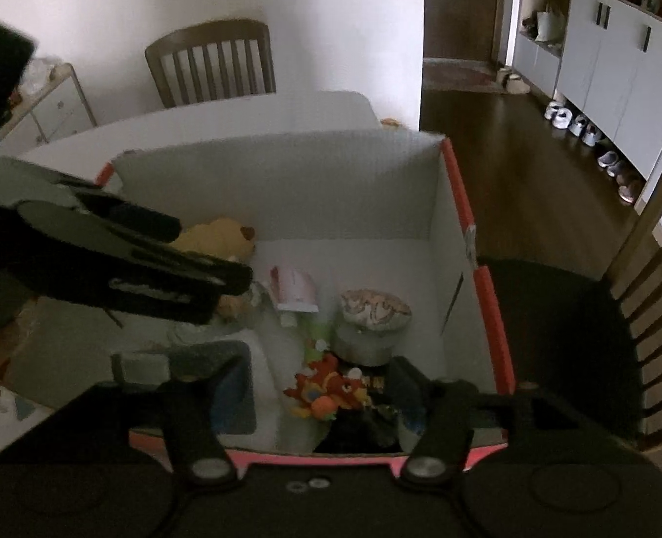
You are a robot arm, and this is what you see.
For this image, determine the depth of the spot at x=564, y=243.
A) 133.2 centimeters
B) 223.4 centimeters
A)
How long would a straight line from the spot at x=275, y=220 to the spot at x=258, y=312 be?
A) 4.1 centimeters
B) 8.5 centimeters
B)
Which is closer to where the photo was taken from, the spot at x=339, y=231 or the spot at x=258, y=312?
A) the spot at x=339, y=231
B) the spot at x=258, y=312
B)
